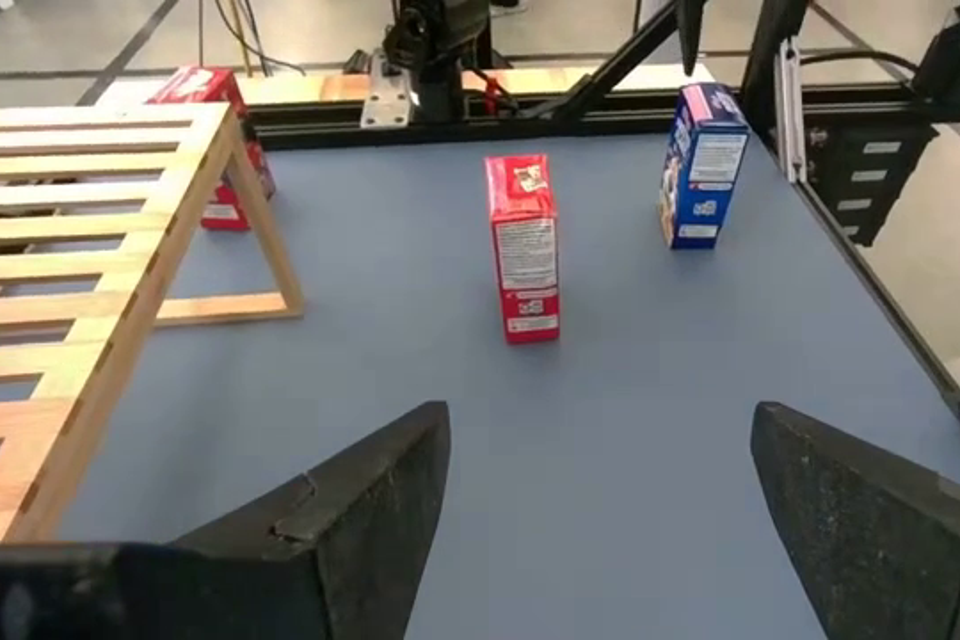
the red box at (520,192) width estimate - 0.038 meters.
the rack at (137,160) z-depth - 0.296 meters.
which farther the blue cereal box at (710,127) or the red box at (520,192) - The blue cereal box.
